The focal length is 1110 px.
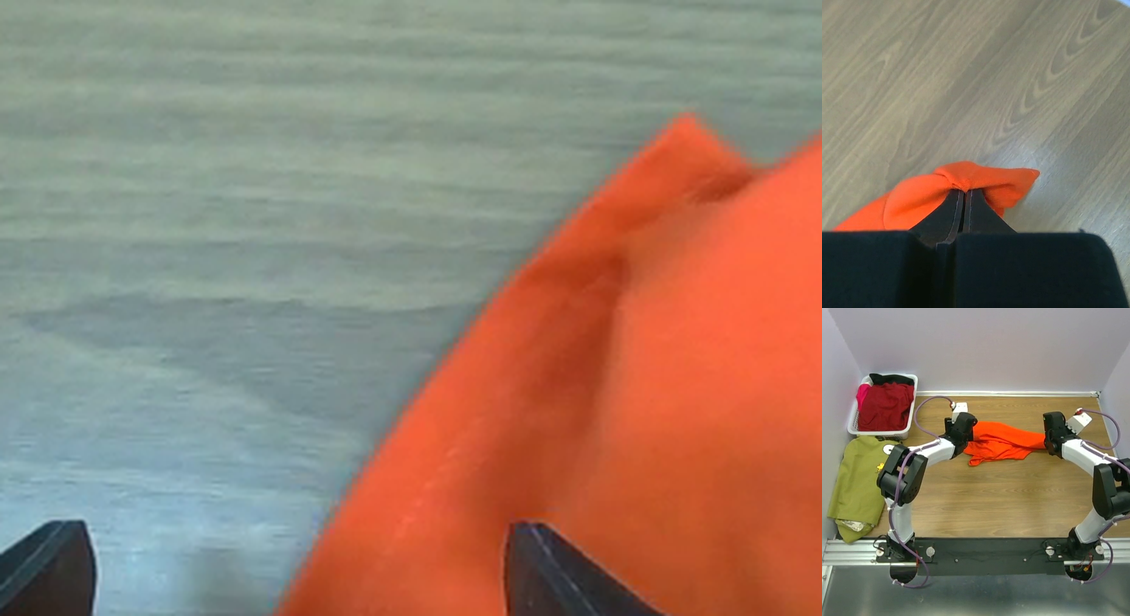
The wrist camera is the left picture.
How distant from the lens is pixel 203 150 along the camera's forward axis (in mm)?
223

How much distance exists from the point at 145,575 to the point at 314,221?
7.6cm

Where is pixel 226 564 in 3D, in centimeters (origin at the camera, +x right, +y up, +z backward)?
(-3.5, -4.8, -20.3)

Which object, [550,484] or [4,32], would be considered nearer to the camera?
[550,484]

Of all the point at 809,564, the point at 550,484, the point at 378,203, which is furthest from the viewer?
the point at 378,203

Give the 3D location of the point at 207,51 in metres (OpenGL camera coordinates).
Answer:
(-0.042, 0.052, -0.228)

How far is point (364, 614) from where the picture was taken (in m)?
0.199

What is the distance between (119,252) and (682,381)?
0.110 m

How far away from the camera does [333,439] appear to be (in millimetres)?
210

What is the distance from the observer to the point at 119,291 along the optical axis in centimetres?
21.5

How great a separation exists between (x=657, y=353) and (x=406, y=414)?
4.9cm

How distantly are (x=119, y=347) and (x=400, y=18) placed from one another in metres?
0.088

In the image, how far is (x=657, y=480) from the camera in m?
0.180

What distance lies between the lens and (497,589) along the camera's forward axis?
0.649 ft

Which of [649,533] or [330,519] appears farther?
[330,519]

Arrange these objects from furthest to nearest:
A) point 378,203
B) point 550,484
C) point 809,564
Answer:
point 378,203, point 550,484, point 809,564

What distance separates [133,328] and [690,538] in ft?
0.363

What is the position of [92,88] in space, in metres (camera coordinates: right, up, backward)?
(-0.065, 0.044, -0.225)

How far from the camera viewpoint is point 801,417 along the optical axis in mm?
174

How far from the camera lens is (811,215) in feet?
0.598

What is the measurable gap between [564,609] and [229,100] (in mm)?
145

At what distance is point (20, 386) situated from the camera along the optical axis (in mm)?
210
